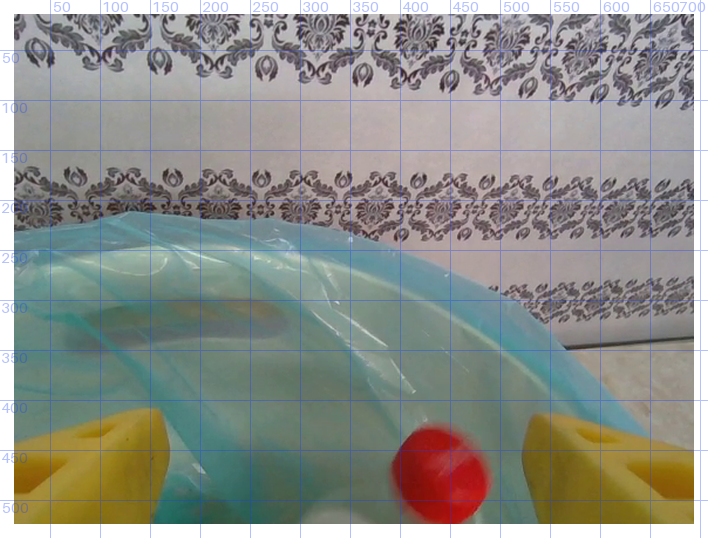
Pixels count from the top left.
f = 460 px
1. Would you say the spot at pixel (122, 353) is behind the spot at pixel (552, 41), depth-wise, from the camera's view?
no
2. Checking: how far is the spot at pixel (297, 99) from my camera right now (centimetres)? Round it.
29 cm
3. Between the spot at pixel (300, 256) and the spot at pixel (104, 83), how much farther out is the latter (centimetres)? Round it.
9 cm
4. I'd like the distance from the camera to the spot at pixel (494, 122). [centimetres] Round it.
33 cm
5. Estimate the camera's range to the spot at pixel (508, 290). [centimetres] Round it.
49 cm
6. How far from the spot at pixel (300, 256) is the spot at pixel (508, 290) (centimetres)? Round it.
37 cm
